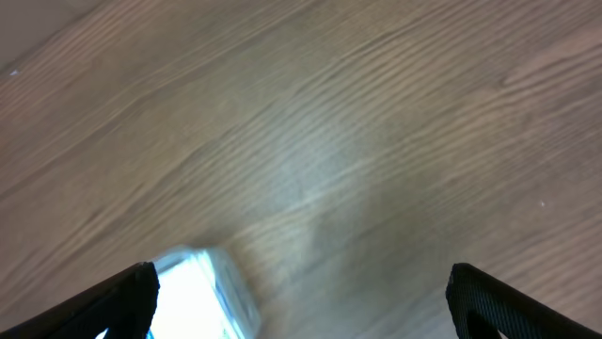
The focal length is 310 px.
1. Are the camera and the spot at pixel x=394, y=131 separated by more than 150mm?
yes
2. Could you work out the distance between the spot at pixel x=394, y=131 and the spot at pixel x=429, y=281?
about 176mm
3. Checking: how far is the spot at pixel x=438, y=52 from my camera right now?
about 366mm
4. I'm wondering how far the container at pixel x=230, y=292 is from the spot at pixel x=127, y=16.
about 399mm
5. For the spot at pixel x=218, y=282 and the spot at pixel x=127, y=16, which is farther from the camera?
the spot at pixel x=127, y=16
6. How far away does the container at pixel x=230, y=292 sit from the point where this was shot?
about 369mm
7. Checking: how far is the spot at pixel x=219, y=137 from my camera right now?
about 391mm
